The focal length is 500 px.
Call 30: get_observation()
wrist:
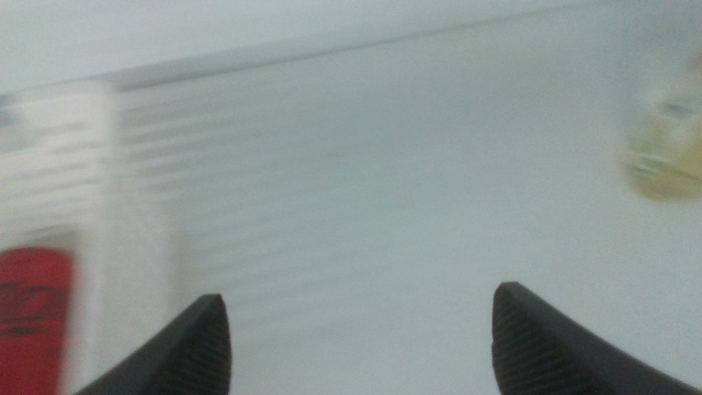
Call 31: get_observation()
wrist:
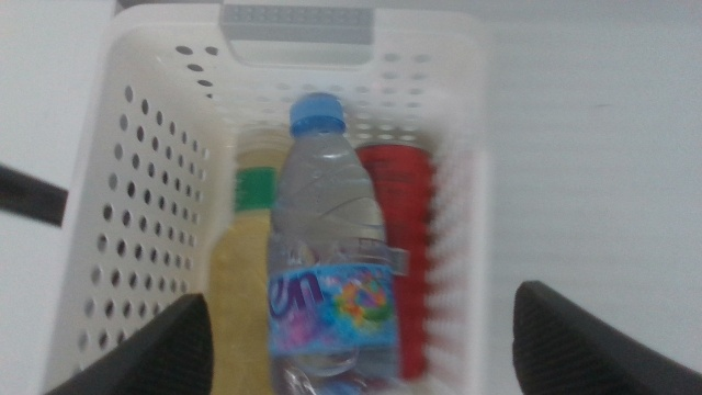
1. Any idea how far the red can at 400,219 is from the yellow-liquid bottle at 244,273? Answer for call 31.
Roughly 100 mm.
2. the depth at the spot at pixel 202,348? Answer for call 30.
Roughly 98 mm.
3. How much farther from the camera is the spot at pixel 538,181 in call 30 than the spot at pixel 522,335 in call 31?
304 mm.
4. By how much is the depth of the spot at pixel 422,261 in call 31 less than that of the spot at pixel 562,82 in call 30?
181 mm.
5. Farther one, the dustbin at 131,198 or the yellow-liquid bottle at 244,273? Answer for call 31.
The yellow-liquid bottle.
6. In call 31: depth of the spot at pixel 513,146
Roughly 381 mm.
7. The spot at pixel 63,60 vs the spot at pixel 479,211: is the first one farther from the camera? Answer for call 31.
Yes.
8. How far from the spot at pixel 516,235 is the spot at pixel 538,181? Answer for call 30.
Roughly 57 mm.
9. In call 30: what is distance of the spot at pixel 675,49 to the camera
Roughly 490 mm.
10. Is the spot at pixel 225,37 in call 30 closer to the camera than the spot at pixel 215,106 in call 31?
No.
